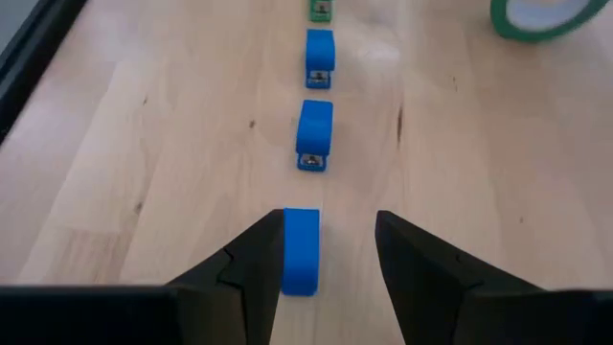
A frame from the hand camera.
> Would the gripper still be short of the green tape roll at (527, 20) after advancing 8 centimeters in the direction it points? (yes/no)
Yes
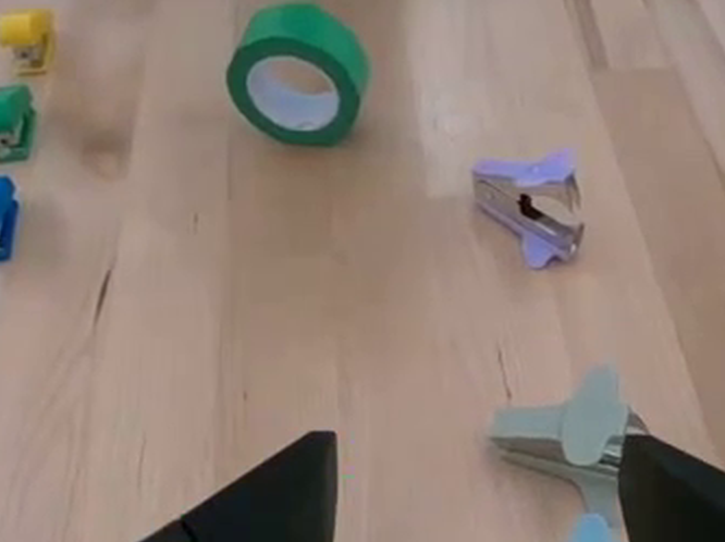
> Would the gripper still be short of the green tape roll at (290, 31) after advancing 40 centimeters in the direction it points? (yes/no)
No
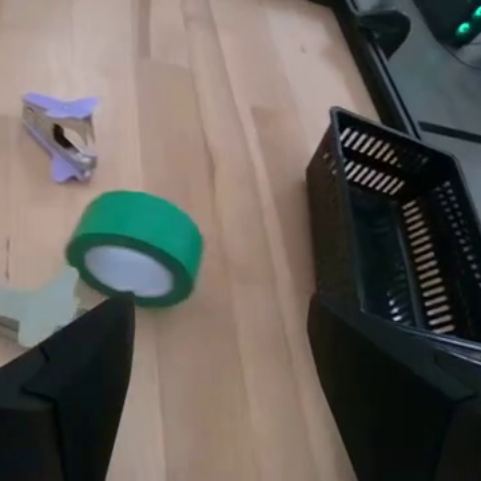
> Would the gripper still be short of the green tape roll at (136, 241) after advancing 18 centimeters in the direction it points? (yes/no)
No
